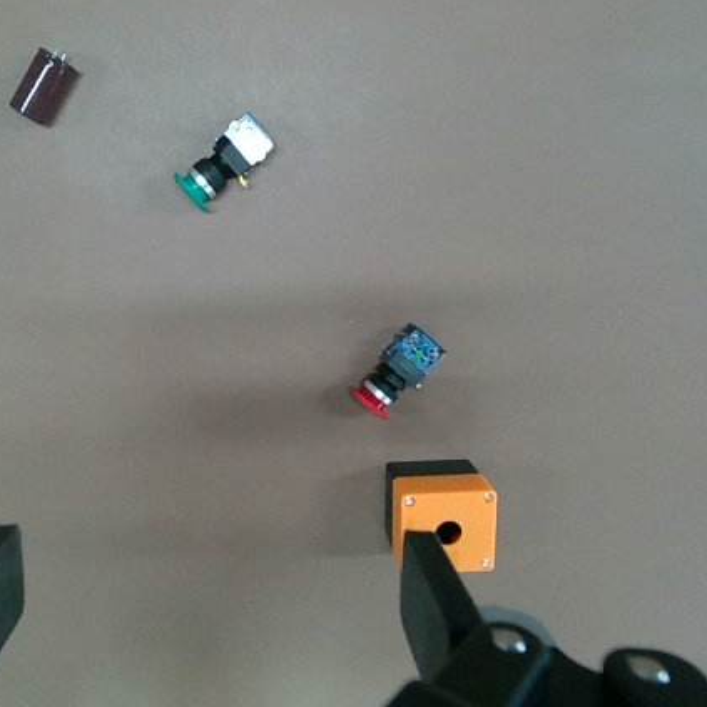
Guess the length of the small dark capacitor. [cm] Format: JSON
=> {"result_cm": 5.4}
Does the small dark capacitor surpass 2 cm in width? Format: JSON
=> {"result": true}
